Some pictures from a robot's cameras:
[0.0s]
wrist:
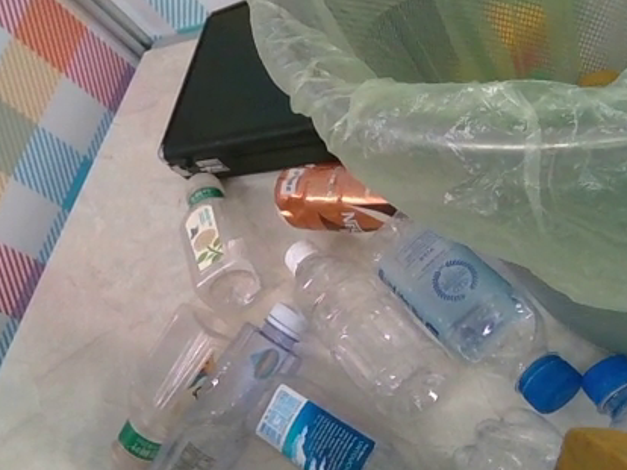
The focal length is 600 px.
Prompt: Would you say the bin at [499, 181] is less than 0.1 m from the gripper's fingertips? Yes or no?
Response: Yes.

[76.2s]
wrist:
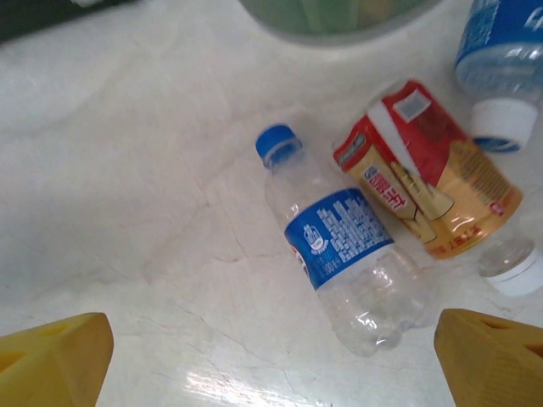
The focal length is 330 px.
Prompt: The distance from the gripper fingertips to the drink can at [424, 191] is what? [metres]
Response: 0.121 m.

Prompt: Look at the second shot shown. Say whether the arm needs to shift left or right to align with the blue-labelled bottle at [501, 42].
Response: Right.

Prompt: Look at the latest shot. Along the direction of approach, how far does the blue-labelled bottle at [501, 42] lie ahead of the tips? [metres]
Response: 0.121 m.

